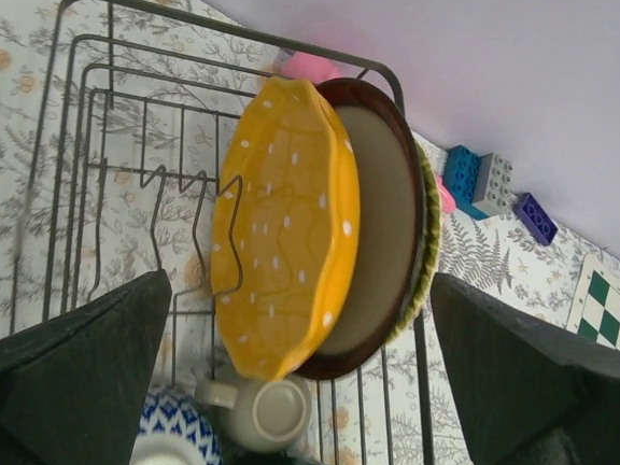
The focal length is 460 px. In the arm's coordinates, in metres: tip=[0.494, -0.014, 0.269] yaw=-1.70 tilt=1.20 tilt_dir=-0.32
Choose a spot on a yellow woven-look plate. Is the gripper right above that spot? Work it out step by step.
Yellow woven-look plate: pixel (292, 242)
Spot straight below the gripper: (157, 326)
Gap right in the picture ≈ 0.043 m
Gap up in the picture ≈ 0.039 m
Picture right, in the arm's axes = (cos(yaw), sin(yaw)) = (cos(-1.70), sin(-1.70)) = (-0.129, -0.992)
Picture up, in the arm's axes = (-sin(yaw), cos(yaw)) = (0.992, -0.129)
Move = gap right × picture right + gap up × picture up = 0.043 × (-0.129, -0.992) + 0.039 × (0.992, -0.129) = (0.033, -0.048) m
Target = tip + move = (0.494, -0.014) + (0.033, -0.048) = (0.527, -0.062) m
Distance to move = √(0.033² + (-0.048)²) = 0.058 m
Lined up (within 0.02 m)? 0.058 ≥ 0.02, so no
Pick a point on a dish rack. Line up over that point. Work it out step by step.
Dish rack: pixel (153, 151)
Spot straight below the gripper: (157, 326)
Gap right in the picture ≈ -0.017 m
Gap up in the picture ≈ 0.144 m
Picture right, in the arm's axes = (cos(yaw), sin(yaw)) = (cos(-1.70), sin(-1.70)) = (-0.129, -0.992)
Picture up, in the arm's axes = (-sin(yaw), cos(yaw)) = (0.992, -0.129)
Move = gap right × picture right + gap up × picture up = -0.017 × (-0.129, -0.992) + 0.144 × (0.992, -0.129) = (0.145, -0.002) m
Target = tip + move = (0.494, -0.014) + (0.145, -0.002) = (0.639, -0.016) m
Distance to move = √(0.145² + (-0.002)²) = 0.145 m
Lined up to begin with (within 0.02 m)? 0.145 ≥ 0.02, so no
